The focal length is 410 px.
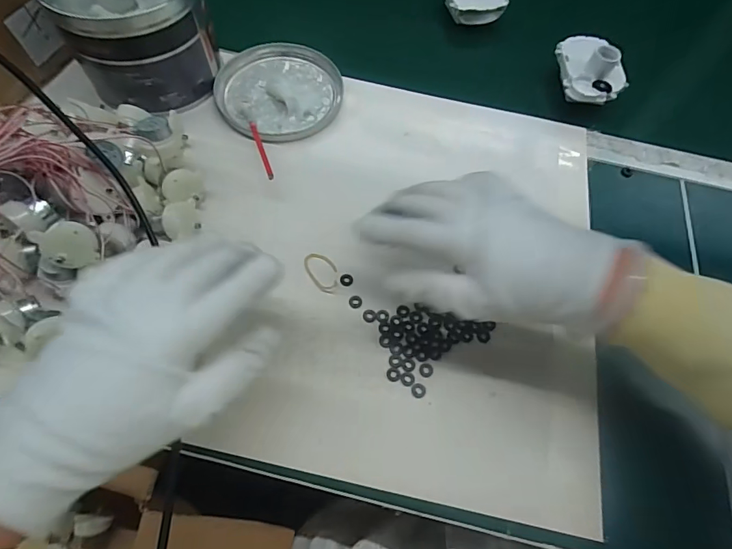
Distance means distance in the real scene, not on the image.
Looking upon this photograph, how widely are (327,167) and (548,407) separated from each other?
287 millimetres

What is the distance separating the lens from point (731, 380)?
0.688ft

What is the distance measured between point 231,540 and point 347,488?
0.20 meters

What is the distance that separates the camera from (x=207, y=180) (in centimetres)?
38.3

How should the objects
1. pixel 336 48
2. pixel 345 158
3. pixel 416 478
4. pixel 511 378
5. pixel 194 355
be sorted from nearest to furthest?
pixel 194 355, pixel 416 478, pixel 511 378, pixel 345 158, pixel 336 48

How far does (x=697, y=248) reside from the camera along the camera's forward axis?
372mm

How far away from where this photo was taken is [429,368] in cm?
31.8

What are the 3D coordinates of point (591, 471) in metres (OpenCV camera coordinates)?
(0.160, 0.139, 0.294)

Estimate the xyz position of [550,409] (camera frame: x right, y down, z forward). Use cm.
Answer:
(13.9, 10.1, 31.1)

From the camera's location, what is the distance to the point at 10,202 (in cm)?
30.4

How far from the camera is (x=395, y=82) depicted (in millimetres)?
544

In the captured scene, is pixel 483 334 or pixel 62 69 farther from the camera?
pixel 62 69

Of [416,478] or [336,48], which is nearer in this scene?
[416,478]

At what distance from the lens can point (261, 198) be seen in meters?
0.38

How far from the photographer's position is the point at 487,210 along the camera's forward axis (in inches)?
10.10

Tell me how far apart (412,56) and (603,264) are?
1.369 ft

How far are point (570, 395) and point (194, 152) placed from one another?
39.1cm

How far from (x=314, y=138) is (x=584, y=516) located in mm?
386

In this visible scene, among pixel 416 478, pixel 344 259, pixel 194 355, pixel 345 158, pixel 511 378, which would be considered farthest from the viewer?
pixel 345 158

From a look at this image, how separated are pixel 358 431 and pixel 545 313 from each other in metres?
0.15

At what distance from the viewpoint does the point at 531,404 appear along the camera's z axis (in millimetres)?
313

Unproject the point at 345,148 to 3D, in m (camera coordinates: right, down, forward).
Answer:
(-0.020, -0.129, 0.415)
